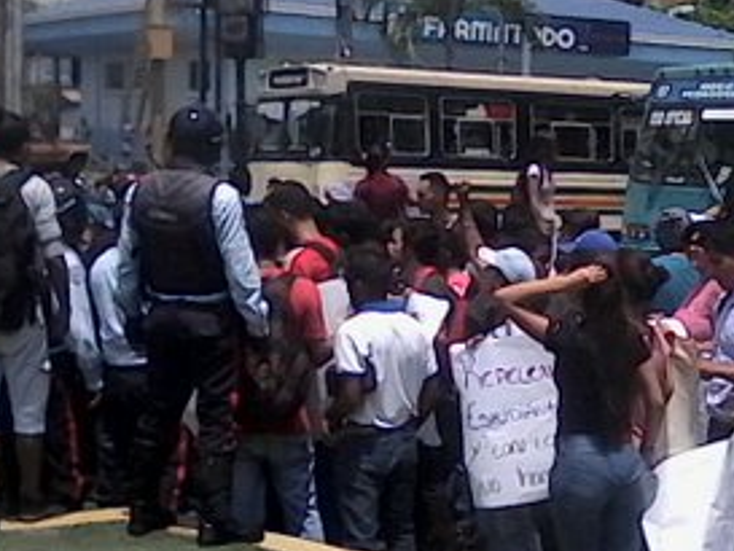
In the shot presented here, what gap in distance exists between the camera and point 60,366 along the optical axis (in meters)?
8.21

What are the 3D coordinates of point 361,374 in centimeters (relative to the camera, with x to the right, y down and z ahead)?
(-2, 39, 767)

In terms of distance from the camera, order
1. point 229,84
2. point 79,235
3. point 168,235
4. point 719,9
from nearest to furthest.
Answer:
point 168,235, point 79,235, point 229,84, point 719,9

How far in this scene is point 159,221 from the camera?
23.2 ft

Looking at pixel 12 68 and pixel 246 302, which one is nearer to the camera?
pixel 246 302

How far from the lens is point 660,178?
80.8 ft

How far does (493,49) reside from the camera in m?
47.9

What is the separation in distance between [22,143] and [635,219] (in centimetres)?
1791

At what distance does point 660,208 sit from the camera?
24350mm

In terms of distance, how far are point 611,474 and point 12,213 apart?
7.96 feet

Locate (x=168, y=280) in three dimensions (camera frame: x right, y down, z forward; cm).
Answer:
(-72, 2, 715)

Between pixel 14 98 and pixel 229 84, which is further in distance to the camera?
pixel 229 84

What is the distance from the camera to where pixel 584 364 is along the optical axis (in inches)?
275

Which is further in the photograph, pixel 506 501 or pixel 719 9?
pixel 719 9

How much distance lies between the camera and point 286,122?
28.4 metres

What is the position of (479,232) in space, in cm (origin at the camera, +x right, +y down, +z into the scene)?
(63, -24, 1085)

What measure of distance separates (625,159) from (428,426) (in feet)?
74.6

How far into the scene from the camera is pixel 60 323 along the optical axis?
7798 mm

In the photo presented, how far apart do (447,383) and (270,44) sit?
4005cm

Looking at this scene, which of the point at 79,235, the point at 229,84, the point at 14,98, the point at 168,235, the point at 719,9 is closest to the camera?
the point at 168,235

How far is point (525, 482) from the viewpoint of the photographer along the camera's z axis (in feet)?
24.5

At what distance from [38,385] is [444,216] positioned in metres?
3.96

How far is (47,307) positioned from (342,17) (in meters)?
30.4
